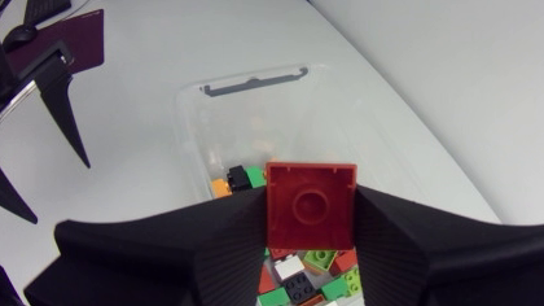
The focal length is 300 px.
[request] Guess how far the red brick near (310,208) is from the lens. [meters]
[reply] 0.102 meters
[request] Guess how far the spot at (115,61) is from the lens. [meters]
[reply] 0.531 meters
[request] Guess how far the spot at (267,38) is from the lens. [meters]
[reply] 0.630 meters
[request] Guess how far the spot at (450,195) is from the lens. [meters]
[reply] 0.454 meters
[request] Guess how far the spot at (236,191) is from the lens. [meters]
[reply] 0.384 meters
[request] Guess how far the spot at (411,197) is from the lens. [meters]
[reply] 0.256 meters
